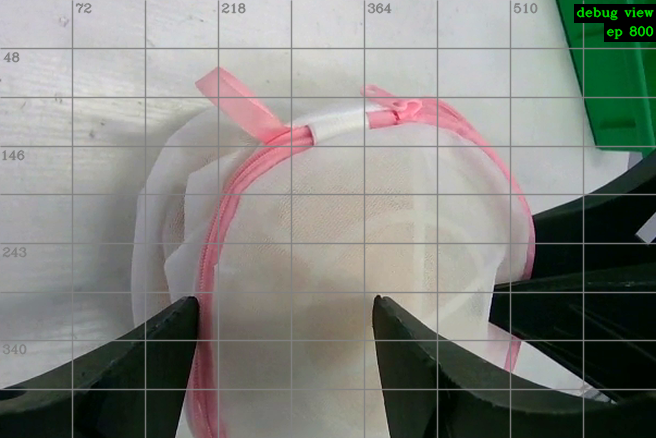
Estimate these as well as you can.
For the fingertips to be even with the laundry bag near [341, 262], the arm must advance 11 mm.
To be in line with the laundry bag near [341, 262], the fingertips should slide 17 mm right.
